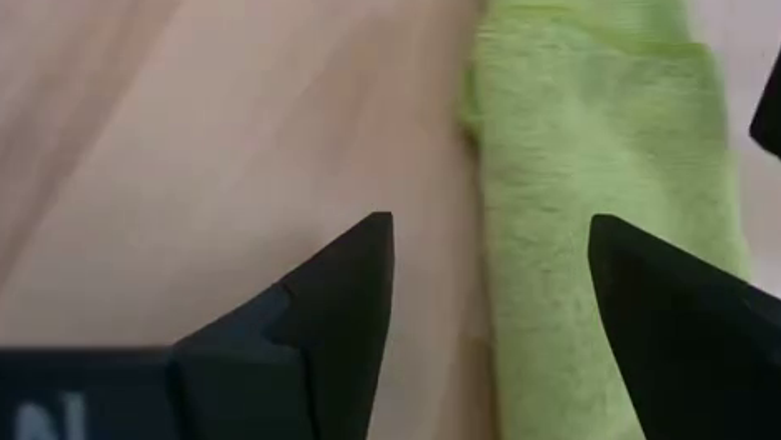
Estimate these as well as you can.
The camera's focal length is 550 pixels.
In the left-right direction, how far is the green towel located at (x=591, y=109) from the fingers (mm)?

right by 35 mm

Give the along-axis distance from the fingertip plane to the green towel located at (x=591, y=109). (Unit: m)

0.055 m

